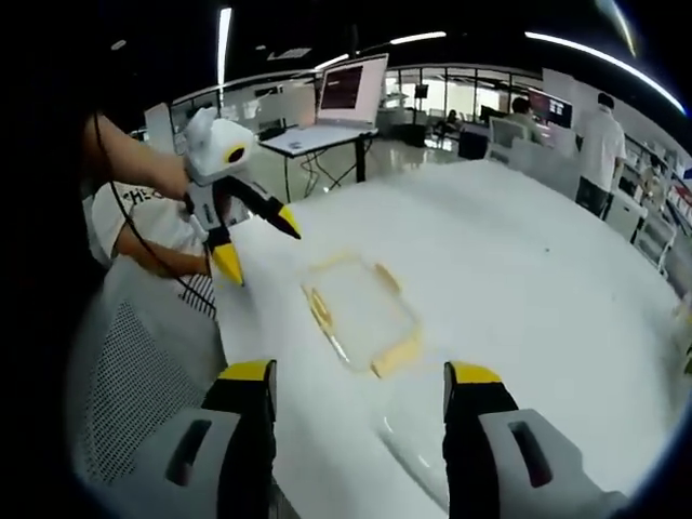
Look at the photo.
> Does the container at pixel (362, 314) or the point at (398, 140) sit farther from the camera?
The point at (398, 140)
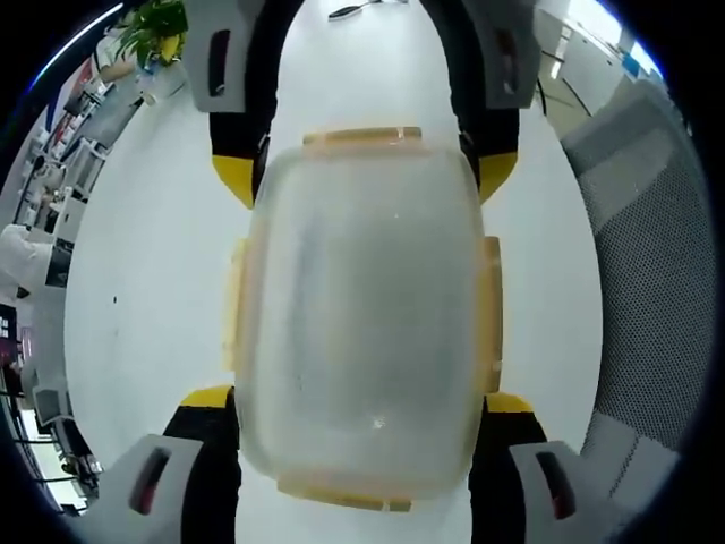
> Does the point at (517, 358) or the point at (418, 113) sit farther from the camera?
The point at (418, 113)
